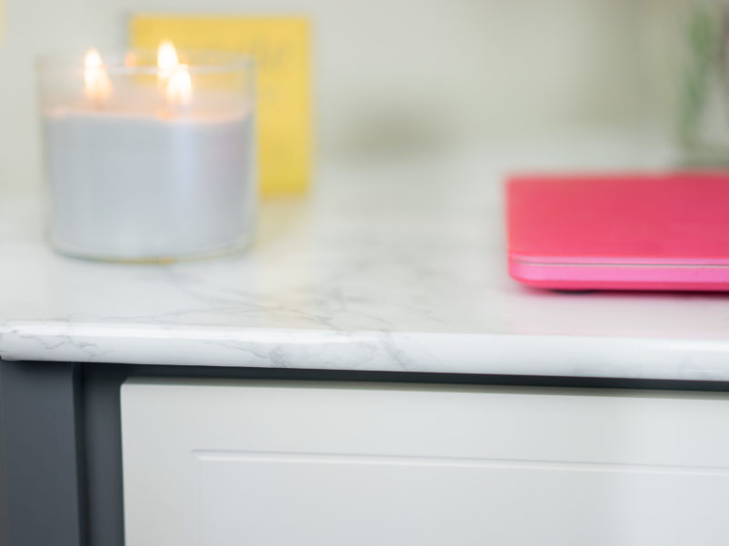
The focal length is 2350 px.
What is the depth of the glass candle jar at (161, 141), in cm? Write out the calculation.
Edge pixels: (41, 153), (256, 153)
Actual span ≈ 9.8 cm
Apparent span = 256 − 41 = 215 px
Depth = focal length × actual span ÷ apparent span = 2350 × 9.8 ÷ 215 = 107.1 cm
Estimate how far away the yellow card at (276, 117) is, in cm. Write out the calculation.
Edge pixels: (128, 42), (311, 42)
Actual span ≈ 9.8 cm
Apparent span = 311 − 128 = 183 px
Depth = focal length × actual span ÷ apparent span = 2350 × 9.8 ÷ 183 = 125.8 cm
